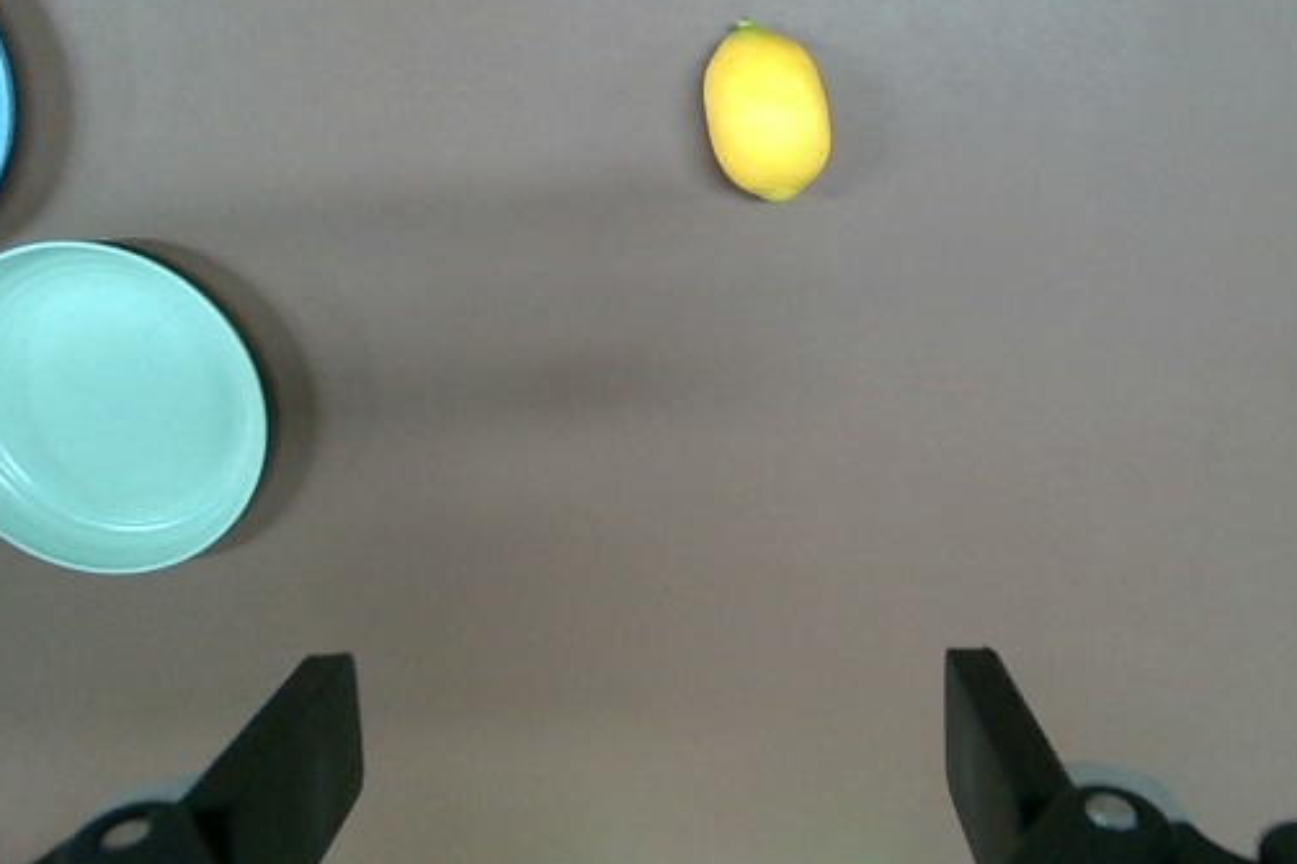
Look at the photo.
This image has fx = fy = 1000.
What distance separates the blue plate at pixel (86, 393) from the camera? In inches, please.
Somewhere near 22.5 inches.
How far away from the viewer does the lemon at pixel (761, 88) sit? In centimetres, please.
Looks like 48.0 centimetres.
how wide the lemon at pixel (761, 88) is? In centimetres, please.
Best guess: 6.0 centimetres.
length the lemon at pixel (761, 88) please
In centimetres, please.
I'd say 8.4 centimetres.
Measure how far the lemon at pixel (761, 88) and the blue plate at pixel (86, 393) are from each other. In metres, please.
Just about 0.427 metres.
